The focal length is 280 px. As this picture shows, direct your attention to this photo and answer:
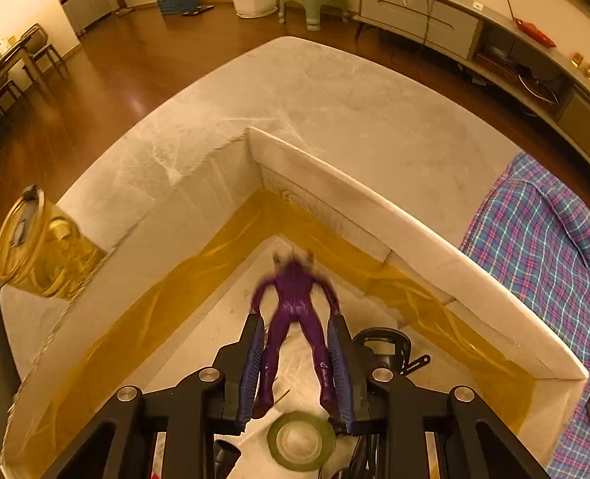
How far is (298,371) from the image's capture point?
0.612ft

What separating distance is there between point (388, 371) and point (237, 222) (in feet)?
0.418

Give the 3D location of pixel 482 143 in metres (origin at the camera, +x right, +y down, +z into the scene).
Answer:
(0.240, -0.126, 0.279)

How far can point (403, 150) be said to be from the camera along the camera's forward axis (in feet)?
0.905

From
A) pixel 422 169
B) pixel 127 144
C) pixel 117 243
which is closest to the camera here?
pixel 117 243

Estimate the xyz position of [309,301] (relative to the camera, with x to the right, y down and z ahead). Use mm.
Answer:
(7, 28, 122)

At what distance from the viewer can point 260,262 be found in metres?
0.223

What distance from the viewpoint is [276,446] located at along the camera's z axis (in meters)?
0.153

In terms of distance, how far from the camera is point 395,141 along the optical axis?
11.11 inches

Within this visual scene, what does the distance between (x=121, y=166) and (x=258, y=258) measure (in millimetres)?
236

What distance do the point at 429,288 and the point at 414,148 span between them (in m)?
0.212

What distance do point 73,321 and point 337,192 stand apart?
138 millimetres

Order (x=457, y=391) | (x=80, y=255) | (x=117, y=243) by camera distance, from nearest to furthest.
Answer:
(x=457, y=391) < (x=117, y=243) < (x=80, y=255)

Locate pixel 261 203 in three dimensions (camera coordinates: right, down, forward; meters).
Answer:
(-0.022, -0.024, 0.179)

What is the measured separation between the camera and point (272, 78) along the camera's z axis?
350 mm

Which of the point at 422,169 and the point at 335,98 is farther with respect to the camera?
the point at 335,98

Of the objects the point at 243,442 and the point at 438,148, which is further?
the point at 438,148

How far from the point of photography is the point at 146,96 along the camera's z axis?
4.062 ft

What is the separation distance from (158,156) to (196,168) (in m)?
0.228

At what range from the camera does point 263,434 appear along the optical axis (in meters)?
0.165

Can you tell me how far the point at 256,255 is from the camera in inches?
8.82

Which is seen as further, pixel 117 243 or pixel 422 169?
pixel 422 169

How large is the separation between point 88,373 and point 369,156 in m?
0.306
